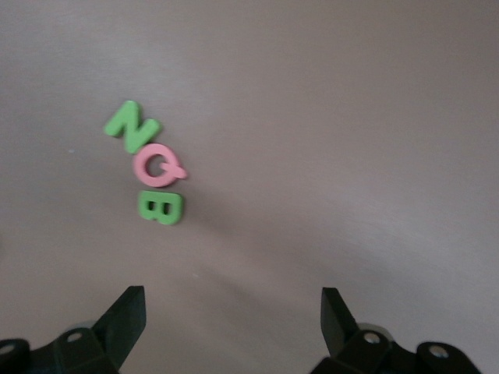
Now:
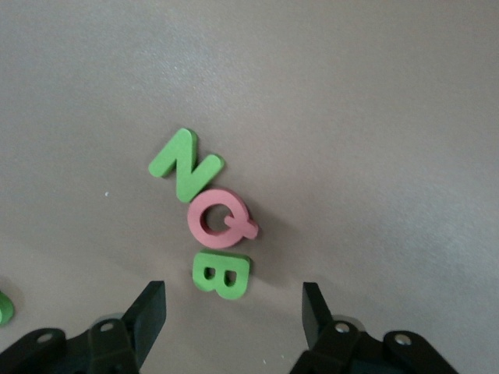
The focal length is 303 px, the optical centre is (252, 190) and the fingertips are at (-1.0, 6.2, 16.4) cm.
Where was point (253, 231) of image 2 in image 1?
[183, 174]
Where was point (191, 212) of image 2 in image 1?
[136, 160]
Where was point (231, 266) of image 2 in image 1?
[168, 199]
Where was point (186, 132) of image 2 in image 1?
[132, 103]
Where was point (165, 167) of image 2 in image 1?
[116, 128]
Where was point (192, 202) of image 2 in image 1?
[137, 153]
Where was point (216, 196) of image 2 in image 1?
[155, 148]
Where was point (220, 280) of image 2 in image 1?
[159, 210]
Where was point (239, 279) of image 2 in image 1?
[174, 209]
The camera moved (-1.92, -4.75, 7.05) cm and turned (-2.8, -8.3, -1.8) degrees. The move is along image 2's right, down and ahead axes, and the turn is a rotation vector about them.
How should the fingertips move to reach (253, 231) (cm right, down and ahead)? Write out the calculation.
In image 1: (183, 174)
Lens distortion: small
With the camera's turn undone = (183, 174) rotated by (2.8, 8.3, 1.8) degrees = (229, 158)
Parallax in y = 158 - 231 = -73 px
Pixels from centre = 158 - 190 = -32 px
Depth = (focal length * move down - pixels from centre * move ahead) / parallax = (303 * (-4.75) - (-32) * 7.05) / (-73) = (-1439.25 - (-225.6)) / (-73) = -1213.65 / (-73) = 16.6 cm
Right of the camera = (x - centre x) * depth / focal length = (253 - 252) * 16.6 / 303 = 0.1 cm
Down from the camera = (y - centre y) * depth / focal length = (231 - 190) * 16.6 / 303 = 2.2 cm
From the fingertips = (right, down, depth) - fingertips = (0.1, 2.2, 16.6) - (-1.0, 6.2, 16.4) = (1.1, -4.0, 0.2) cm
Between the fingers? no
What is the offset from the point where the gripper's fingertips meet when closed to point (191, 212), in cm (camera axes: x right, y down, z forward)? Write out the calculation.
In image 1: (136, 160)
Lens distortion: small
With the camera's turn undone = (136, 160) rotated by (2.8, 8.3, 1.8) degrees = (185, 144)
Parallax in y = 144 - 212 = -68 px
Pixels from centre = 144 - 190 = -46 px
Depth = (focal length * move down - pixels from centre * move ahead) / parallax = (303 * (-4.75) - (-46) * 7.05) / (-68) = (-1439.25 - (-324.3)) / (-68) = -1114.95 / (-68) = 16.4 cm
Right of the camera = (x - centre x) * depth / focal length = (191 - 252) * 16.4 / 303 = -3.3 cm
Down from the camera = (y - centre y) * depth / focal length = (212 - 190) * 16.4 / 303 = 1.2 cm
From the fingertips = (right, down, depth) - fingertips = (-3.3, 1.2, 16.4) - (-1.0, 6.2, 16.4) = (-2.3, -5.0, 0.0) cm
Between the fingers? no
